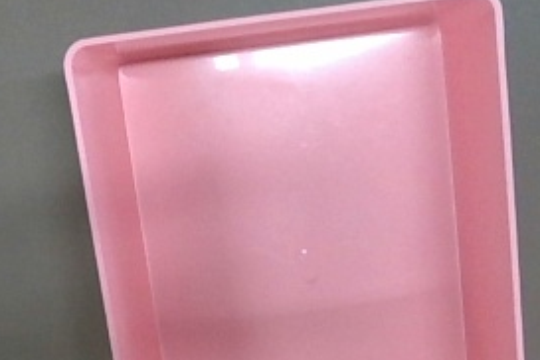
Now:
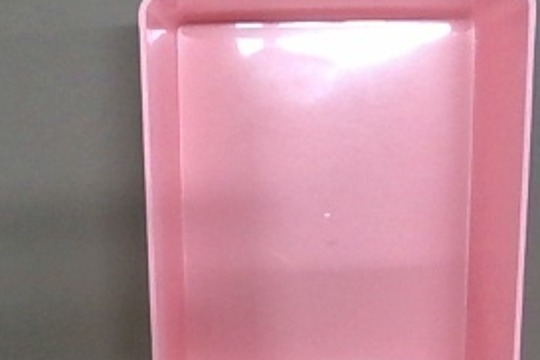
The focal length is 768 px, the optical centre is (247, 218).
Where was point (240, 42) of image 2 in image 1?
[188, 77]
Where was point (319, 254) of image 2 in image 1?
[300, 293]
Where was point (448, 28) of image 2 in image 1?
[411, 37]
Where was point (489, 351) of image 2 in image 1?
out of view
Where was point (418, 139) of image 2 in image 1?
[392, 159]
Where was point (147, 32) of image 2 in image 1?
[77, 83]
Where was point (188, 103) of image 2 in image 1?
[140, 148]
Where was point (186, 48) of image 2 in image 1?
[130, 89]
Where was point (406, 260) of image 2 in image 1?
[394, 289]
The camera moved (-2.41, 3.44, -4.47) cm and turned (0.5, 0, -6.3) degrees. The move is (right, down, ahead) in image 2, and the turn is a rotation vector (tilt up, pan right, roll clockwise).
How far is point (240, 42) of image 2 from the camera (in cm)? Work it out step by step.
Match in image 1: (188, 77)
Lens distortion: small
Without the rotation = (188, 77) rotated by (-0.5, 0, 6.3) degrees = (204, 78)
Shift in x = 204 - 240 = -36 px
Pixels from centre = 204 - 247 = -43 px
Depth = (focal length * move right - pixels from centre * move ahead) / shift = (768 * (-2.41) - (-43) * (-4.47)) / (-36) = (-1850.88 - 192.21) / (-36) = -2043.09 / (-36) = 56.8 cm
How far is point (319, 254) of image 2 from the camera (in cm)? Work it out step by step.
Match in image 1: (300, 293)
Lens distortion: small
Without the rotation = (300, 293) rotated by (-0.5, 0, 6.3) degrees = (291, 305)
Shift in y = 305 - 254 = 51 px
Pixels from centre = 305 - 218 = 87 px
Depth = (focal length * move down - pixels from centre * move ahead) / shift = (768 * 3.44 - 87 * (-4.47)) / 51 = (2641.92 - (-388.89)) / 51 = 3030.81 / 51 = 59.4 cm
